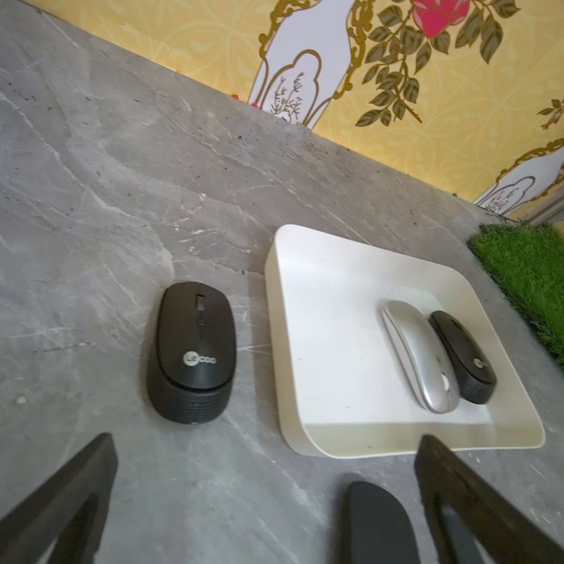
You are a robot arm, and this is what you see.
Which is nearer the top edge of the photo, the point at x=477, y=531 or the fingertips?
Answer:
the fingertips
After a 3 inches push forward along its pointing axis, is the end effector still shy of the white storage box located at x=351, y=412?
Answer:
yes
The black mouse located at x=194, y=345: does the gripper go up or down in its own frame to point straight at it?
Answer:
down
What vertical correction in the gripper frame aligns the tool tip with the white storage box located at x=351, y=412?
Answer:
down by 5.2 inches
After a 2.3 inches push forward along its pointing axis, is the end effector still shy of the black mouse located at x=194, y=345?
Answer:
yes
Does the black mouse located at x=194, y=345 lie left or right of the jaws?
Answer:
left
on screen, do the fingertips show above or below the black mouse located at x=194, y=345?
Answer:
below
